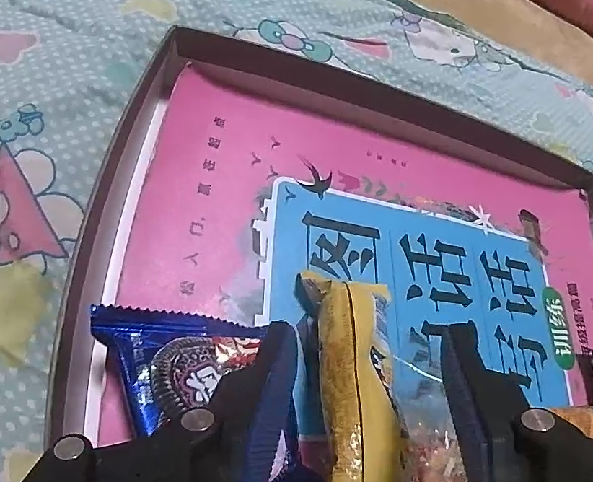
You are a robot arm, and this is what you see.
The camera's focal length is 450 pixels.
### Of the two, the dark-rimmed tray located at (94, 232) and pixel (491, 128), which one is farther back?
pixel (491, 128)

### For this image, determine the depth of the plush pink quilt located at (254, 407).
I can't tell, because I don't see any plush pink quilt.

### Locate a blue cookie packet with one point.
(180, 369)

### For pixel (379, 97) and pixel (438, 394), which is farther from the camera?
pixel (379, 97)

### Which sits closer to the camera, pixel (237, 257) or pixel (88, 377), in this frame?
pixel (88, 377)

